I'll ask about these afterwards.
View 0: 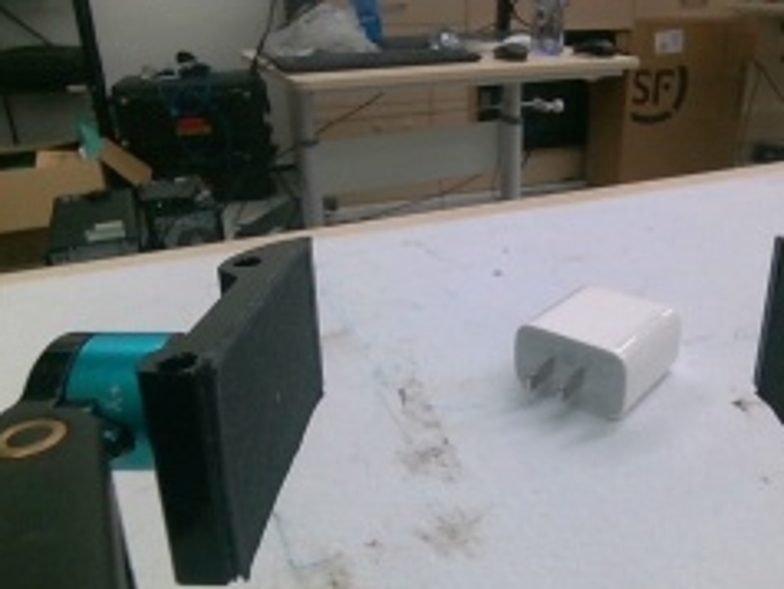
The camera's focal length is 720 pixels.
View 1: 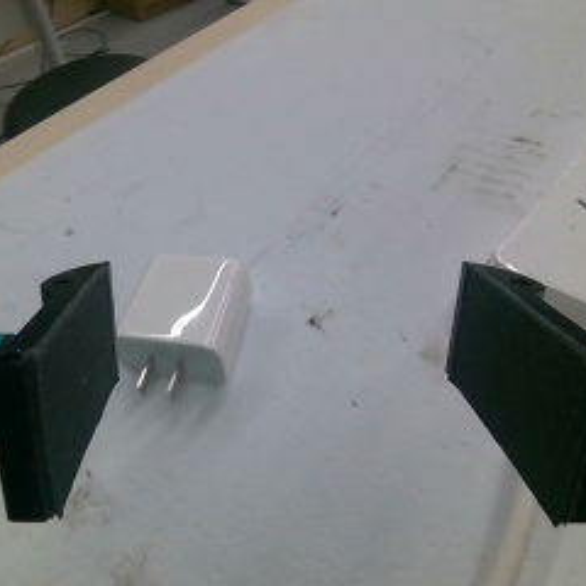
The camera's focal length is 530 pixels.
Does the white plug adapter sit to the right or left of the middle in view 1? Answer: left
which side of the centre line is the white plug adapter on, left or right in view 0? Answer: right
